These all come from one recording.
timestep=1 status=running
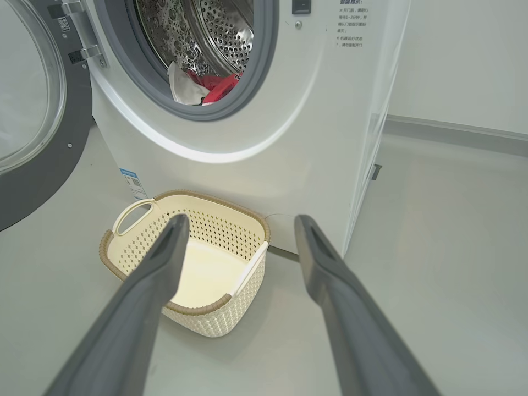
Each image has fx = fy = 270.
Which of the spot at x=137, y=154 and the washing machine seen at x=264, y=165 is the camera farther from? spot at x=137, y=154
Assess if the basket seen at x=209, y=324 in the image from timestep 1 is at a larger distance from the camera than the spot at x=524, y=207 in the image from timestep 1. no
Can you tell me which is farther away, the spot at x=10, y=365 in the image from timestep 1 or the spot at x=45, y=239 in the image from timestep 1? spot at x=45, y=239 in the image from timestep 1
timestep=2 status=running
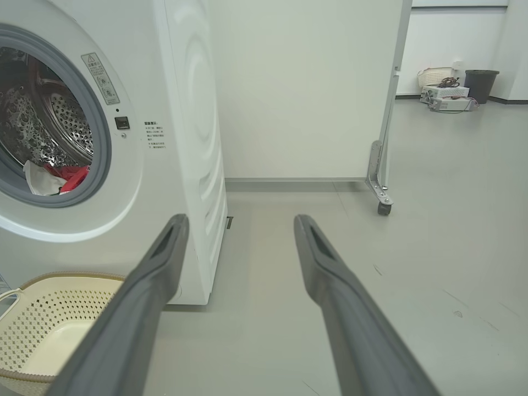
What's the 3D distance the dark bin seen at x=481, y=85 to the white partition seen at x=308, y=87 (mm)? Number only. 2375
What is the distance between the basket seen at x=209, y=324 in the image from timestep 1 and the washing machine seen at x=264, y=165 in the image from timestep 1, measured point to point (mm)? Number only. 287
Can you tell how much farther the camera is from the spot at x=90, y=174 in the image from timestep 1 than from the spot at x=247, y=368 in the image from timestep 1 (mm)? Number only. 527
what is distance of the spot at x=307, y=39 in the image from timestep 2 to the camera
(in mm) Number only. 914
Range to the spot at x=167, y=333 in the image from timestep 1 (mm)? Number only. 490
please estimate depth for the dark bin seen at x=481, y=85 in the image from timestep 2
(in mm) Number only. 2548
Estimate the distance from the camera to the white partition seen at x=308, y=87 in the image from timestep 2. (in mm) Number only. 985
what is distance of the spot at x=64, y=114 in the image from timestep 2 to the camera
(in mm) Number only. 650
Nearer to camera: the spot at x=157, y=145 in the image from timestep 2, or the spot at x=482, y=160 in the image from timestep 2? spot at x=157, y=145 in the image from timestep 2
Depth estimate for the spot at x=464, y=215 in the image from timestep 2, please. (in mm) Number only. 1064
